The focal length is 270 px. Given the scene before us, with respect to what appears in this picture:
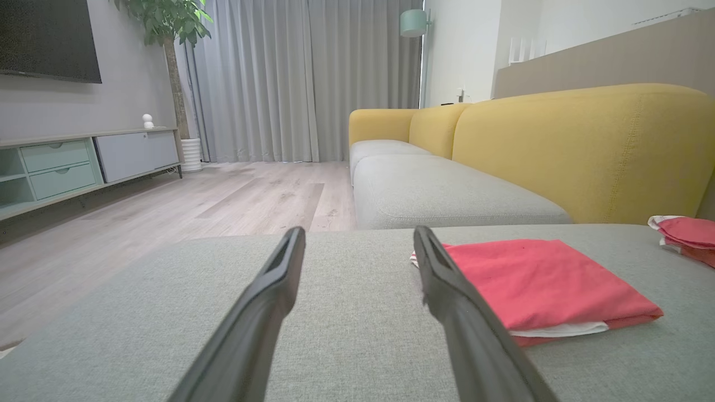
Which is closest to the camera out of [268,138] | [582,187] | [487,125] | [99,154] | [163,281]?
[163,281]

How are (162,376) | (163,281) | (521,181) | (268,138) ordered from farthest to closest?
(268,138)
(521,181)
(163,281)
(162,376)

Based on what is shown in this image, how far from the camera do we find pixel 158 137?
2.34m

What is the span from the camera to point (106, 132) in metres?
1.79

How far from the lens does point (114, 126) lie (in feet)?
7.31

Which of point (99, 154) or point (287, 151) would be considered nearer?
point (99, 154)

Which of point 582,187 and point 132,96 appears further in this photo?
point 132,96

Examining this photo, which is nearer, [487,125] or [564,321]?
[564,321]

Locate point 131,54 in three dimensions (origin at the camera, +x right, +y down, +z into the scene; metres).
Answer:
(-2.101, -1.467, 2.426)

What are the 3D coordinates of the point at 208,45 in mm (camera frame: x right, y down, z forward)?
(-1832, -2058, 3275)

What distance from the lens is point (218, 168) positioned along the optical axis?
10.416 feet

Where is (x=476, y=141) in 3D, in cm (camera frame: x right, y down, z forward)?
(60.6, -36.4, 138.6)

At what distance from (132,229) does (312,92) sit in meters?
2.65

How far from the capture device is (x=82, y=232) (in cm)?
141.3

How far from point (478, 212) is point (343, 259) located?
1.542 ft

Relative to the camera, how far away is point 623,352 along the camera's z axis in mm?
227

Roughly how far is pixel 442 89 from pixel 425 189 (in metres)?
2.31

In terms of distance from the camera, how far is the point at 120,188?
7.592ft

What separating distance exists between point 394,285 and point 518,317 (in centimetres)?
13.1

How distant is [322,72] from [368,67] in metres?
0.59

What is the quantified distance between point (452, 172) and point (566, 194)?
38.3 cm

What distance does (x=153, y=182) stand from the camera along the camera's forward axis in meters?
2.53

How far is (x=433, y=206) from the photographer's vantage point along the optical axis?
2.364ft
